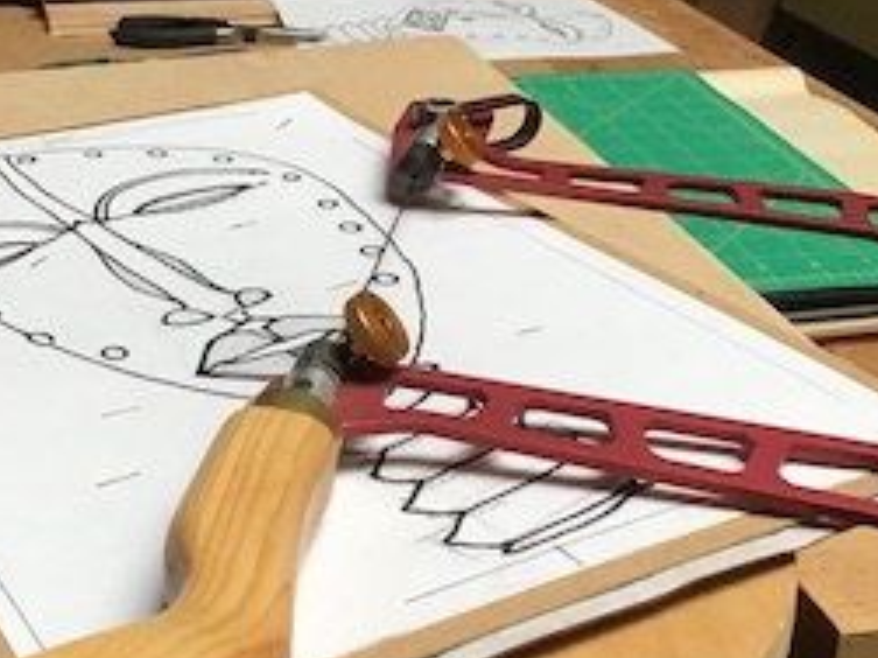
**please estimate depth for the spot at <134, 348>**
Roughly 0.869m.

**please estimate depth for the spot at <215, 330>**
Roughly 0.884m.

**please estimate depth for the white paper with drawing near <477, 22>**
Roughly 1.466m.

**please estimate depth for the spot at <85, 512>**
Roughly 0.772m.

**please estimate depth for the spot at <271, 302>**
Roughly 0.908m.

